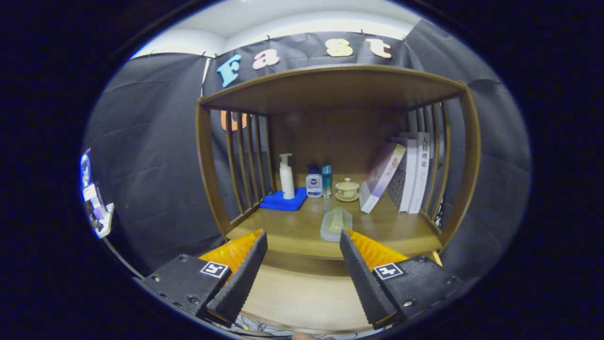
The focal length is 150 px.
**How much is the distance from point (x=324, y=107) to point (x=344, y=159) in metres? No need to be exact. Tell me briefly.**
The 3D distance between point (x=324, y=107) and point (x=344, y=159) comes to 0.23 m.

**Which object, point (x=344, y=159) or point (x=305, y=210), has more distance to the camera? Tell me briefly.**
Between point (x=344, y=159) and point (x=305, y=210), the object deeper in the scene is point (x=344, y=159).

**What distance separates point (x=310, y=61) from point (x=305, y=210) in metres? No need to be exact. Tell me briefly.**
The distance from point (x=310, y=61) to point (x=305, y=210) is 0.97 m.

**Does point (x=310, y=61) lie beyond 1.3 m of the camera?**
No.

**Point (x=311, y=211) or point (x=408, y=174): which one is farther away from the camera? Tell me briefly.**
Measured from the camera, the farther of point (x=311, y=211) and point (x=408, y=174) is point (x=311, y=211).

